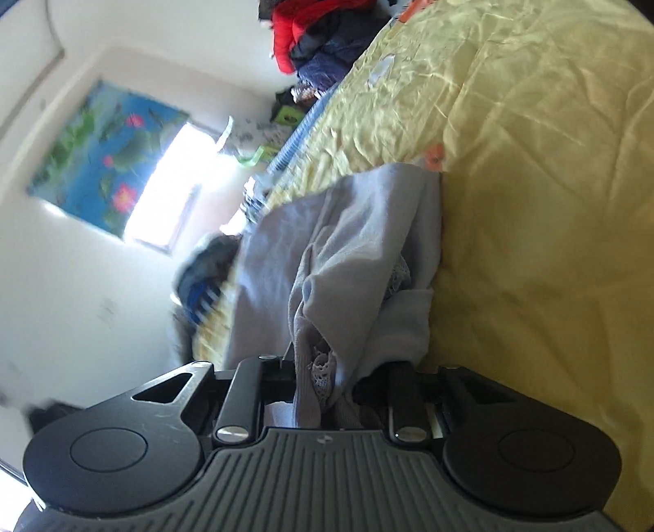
Input: Length of the straight line joining the spot at (276, 49) and the spot at (146, 283)? (in centimetres)
Output: 182 centimetres
Input: Length of the straight line joining the spot at (155, 326) and the spot at (502, 357)? (in centimetres)
Output: 237 centimetres
Input: Length of the straight line joining the spot at (189, 217) and the spot at (181, 360)? (in centimetres)
Output: 142 centimetres
Input: Is the spot at (502, 357) set back farther from the camera than the spot at (181, 360)? Answer yes or no.
Output: no
Input: Given 400 centimetres, is the spot at (189, 217) nearer the camera than that? Answer yes or no.
Output: yes
Input: Is the spot at (155, 326) nearer to the point the photo was taken from than the spot at (276, 49)? Answer yes or no.
Output: no
Input: The spot at (146, 283) — depth? (in centimetres)
Output: 202 centimetres
Input: I'd like the distance from the camera to the spot at (277, 16). (in centimetres)
Output: 101 centimetres
